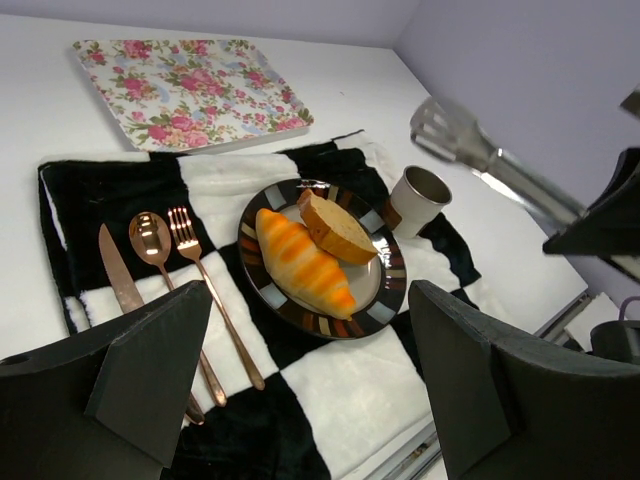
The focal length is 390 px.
- Give your best guess for how wide the cup at (421, 194) is.
- about 2.8 inches
- Please estimate the real-world length of the cup at (421, 194), taking its longest visible dimension.
- about 3.9 inches
